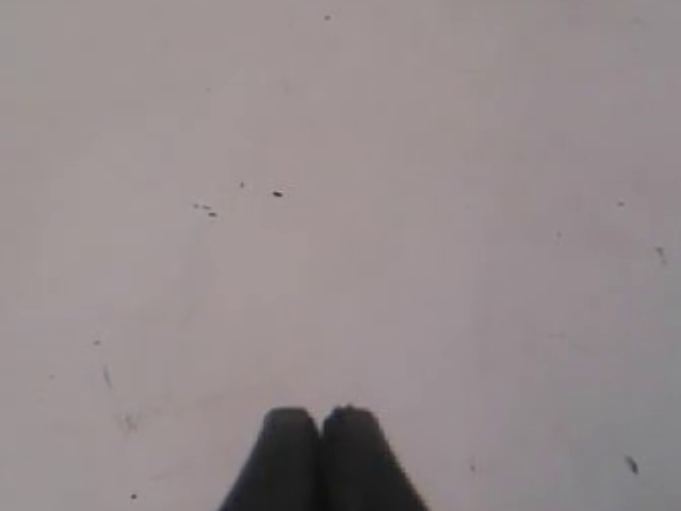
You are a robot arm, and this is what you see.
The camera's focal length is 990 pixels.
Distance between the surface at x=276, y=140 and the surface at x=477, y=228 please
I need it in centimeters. 7.2
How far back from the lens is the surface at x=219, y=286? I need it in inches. 11.1
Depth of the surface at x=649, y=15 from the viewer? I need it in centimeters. 38.6
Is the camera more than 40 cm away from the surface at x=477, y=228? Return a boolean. False
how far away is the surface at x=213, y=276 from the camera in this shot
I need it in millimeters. 284
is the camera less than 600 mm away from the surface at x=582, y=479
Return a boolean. True
